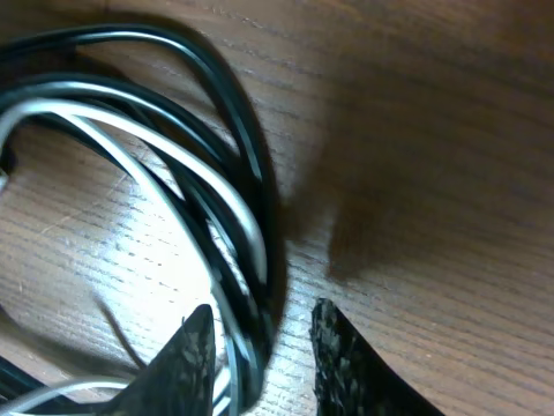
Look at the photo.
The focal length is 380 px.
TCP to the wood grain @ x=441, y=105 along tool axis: 2.0 cm
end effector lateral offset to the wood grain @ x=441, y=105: right 4.5 cm
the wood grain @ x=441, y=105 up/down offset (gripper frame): up 5.6 cm
